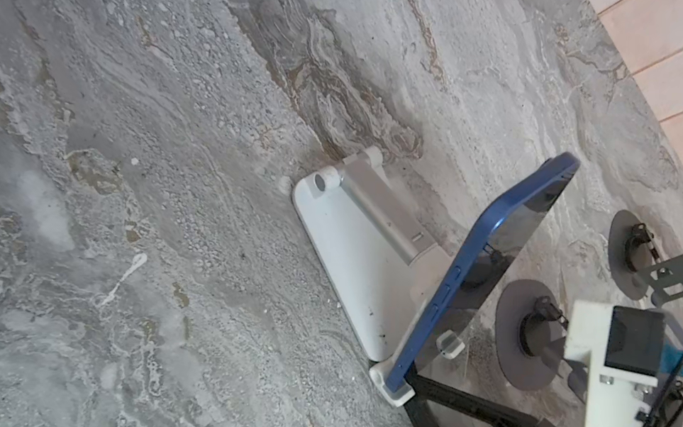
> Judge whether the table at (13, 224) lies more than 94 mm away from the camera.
yes
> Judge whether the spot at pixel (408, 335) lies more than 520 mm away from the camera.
no
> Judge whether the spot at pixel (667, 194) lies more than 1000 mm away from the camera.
no
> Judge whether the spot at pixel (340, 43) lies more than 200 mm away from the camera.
yes
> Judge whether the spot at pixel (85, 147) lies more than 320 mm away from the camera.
no
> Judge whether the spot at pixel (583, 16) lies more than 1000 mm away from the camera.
no
